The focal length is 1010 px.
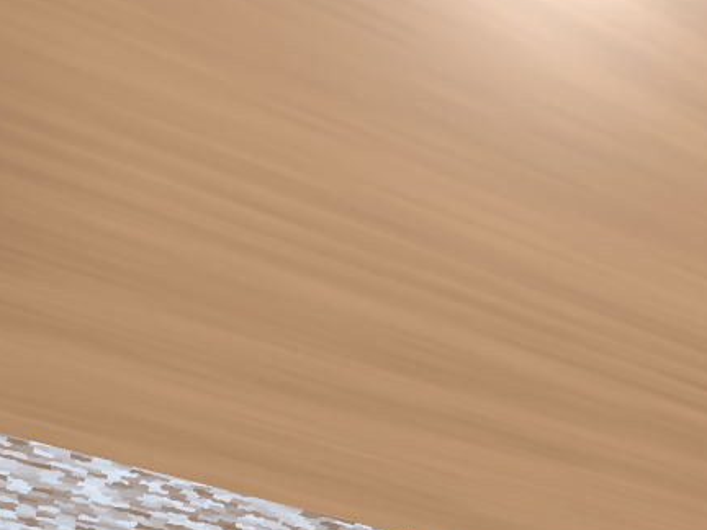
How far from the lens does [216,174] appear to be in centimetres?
22.3

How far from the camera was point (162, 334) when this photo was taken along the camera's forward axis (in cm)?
24.9

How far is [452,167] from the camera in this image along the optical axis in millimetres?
224

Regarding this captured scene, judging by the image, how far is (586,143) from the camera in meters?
0.222

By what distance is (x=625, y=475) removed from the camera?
290 millimetres

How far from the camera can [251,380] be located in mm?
260

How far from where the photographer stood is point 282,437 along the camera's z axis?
27.3 cm

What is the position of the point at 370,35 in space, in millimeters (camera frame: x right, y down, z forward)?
(4, -47, 205)

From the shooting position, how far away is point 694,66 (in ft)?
0.695

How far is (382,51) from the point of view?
207 millimetres
